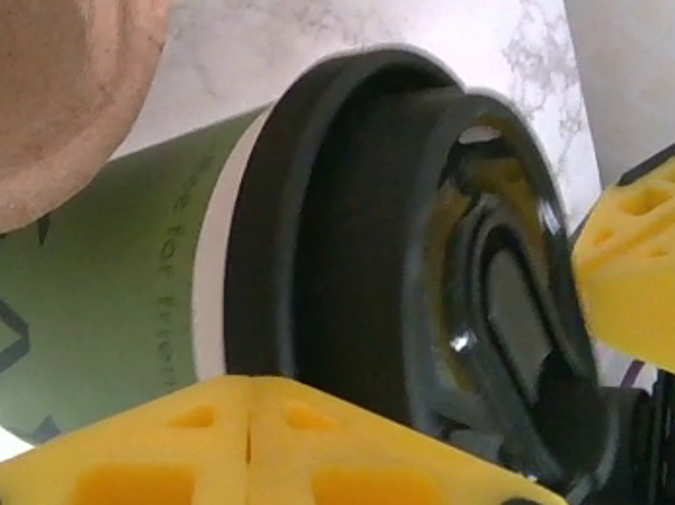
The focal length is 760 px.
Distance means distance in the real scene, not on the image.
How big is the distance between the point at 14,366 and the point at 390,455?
0.096m

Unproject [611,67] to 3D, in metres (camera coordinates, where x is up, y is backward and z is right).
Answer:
(0.155, -0.648, 0.226)

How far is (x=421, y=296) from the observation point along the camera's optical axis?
98mm

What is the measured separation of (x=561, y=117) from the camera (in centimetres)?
55.0

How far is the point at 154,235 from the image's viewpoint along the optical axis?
114 mm

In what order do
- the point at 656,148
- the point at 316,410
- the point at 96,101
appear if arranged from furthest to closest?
the point at 656,148 > the point at 96,101 > the point at 316,410

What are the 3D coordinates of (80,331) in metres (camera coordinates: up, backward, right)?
(-0.013, -0.125, -0.043)

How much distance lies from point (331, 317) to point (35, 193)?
0.136 feet

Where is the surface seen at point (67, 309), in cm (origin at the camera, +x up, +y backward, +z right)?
(-1.0, -12.8, -4.6)

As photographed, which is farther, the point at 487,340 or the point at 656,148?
the point at 656,148

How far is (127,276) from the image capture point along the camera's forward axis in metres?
0.116

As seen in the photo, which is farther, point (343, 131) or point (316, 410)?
point (343, 131)

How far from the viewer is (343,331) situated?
9.6 cm

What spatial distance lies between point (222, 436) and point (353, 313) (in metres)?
0.026

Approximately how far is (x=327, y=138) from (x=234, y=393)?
0.128 feet

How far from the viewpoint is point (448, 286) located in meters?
0.109

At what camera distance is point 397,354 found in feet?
0.312

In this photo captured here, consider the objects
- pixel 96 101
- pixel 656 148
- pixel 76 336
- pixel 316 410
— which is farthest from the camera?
pixel 656 148

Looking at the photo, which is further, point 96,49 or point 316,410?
point 96,49

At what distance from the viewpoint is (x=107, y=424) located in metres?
0.077

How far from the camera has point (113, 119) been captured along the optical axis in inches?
4.15

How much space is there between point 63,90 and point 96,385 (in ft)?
0.163

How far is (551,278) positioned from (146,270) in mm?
71
